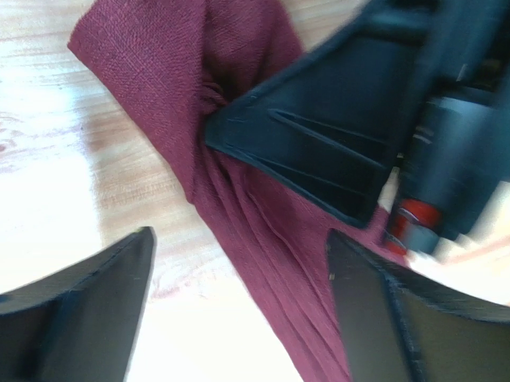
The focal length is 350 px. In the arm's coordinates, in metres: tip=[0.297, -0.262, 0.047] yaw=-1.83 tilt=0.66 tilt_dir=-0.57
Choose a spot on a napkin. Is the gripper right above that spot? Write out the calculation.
Napkin: at (271, 239)
Spot straight below the gripper: (224, 213)
Offset right in the image ≈ 0.027 m
Offset up in the image ≈ -0.018 m
Image right, in the arm's axes = (cos(yaw), sin(yaw)) = (cos(-1.83), sin(-1.83)) = (-0.256, -0.967)
Image up, in the arm's axes = (-sin(yaw), cos(yaw)) = (0.967, -0.256)
Move = offset right * image right + offset up * image up = 0.027 * (-0.256, -0.967) + (-0.018) * (0.967, -0.256) = (-0.024, -0.022) m
Goal = tip + move = (0.297, -0.262) + (-0.024, -0.022) = (0.273, -0.284) m
Length of the move = sqrt((-0.024)^2 + (-0.022)^2) = 0.033 m
Lined up (within 0.02 m)? 0.033 >= 0.02, so no
